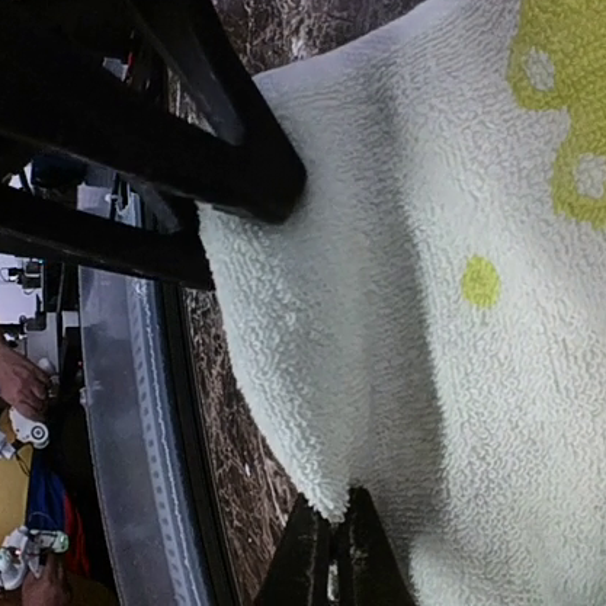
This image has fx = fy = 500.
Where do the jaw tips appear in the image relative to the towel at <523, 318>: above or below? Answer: below
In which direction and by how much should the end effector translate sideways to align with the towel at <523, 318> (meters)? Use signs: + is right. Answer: 0.032
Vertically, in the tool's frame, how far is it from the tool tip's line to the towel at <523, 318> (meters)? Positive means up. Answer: 0.044
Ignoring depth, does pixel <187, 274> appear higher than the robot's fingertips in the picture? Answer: yes
